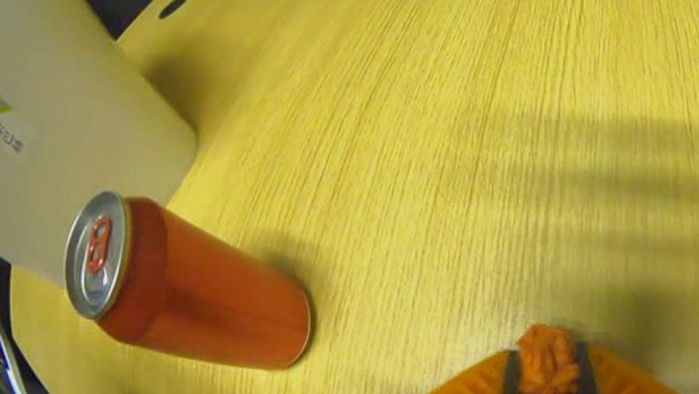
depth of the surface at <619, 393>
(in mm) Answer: It's about 94 mm away.
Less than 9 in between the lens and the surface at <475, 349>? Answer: yes
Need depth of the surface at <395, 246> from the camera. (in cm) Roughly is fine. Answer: I'd say 21 cm.
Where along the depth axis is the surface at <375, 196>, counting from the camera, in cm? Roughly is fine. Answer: It's about 23 cm away.
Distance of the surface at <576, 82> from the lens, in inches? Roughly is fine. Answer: It's roughly 8 in from the lens.
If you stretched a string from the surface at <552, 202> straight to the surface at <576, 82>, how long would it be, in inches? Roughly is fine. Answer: Approximately 3 in.
